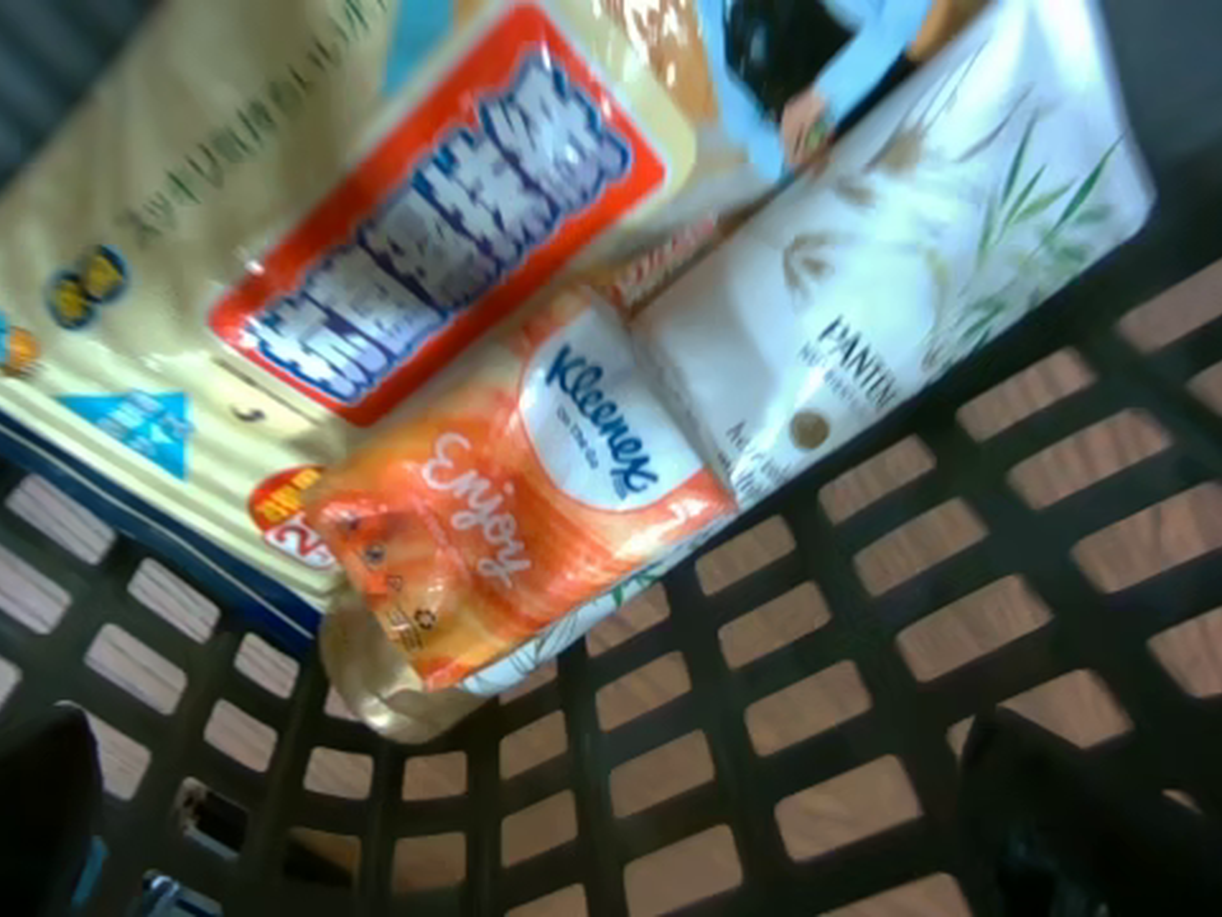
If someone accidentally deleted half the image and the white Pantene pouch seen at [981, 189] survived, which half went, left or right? left
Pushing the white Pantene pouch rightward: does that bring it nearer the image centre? no
